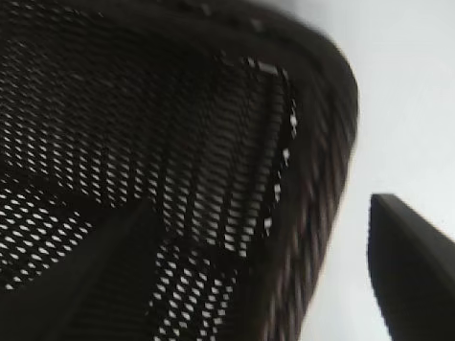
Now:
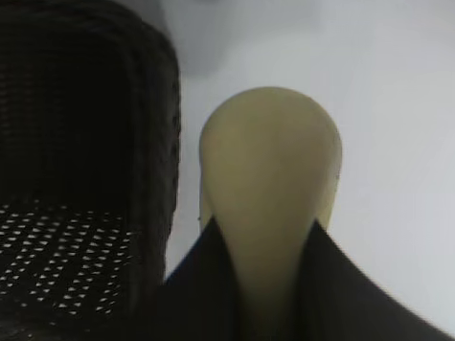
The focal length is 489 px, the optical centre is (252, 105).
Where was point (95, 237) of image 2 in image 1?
[183, 278]
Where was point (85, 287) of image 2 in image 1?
[175, 334]
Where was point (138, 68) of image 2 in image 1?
[333, 126]
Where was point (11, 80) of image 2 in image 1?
[132, 99]
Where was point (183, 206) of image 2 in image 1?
hidden
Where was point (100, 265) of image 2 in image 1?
[189, 312]
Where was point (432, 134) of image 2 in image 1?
out of view
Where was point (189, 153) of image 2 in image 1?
hidden
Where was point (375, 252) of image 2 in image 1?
out of view
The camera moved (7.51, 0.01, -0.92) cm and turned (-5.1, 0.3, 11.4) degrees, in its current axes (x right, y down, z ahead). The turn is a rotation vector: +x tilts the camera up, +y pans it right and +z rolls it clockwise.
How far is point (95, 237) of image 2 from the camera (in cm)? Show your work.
Same point in image 1: (183, 278)
Lens distortion: small
With the camera's turn undone = (183, 278) rotated by (5.1, -0.3, -11.4) degrees = (213, 241)
Shift in x = 213 − 95 = 118 px
Pixels from centre = 213 − 252 = -39 px
Depth = (focal length × move right − pixels from centre × move ahead) / shift = (489 × 7.51 − (-39) × (-0.92)) / 118 = (3672.39 − 35.88) / 118 = 3636.51 / 118 = 30.8 cm
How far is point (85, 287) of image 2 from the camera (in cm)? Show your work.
Same point in image 1: (175, 334)
Lens distortion: small
With the camera's turn undone = (175, 334) rotated by (5.1, -0.3, -11.4) degrees = (216, 294)
Shift in x = 216 − 85 = 131 px
Pixels from centre = 216 − 252 = -36 px
Depth = (focal length × move right − pixels from centre × move ahead) / shift = (489 × 7.51 − (-36) × (-0.92)) / 131 = (3672.39 − 33.12) / 131 = 3639.27 / 131 = 27.8 cm
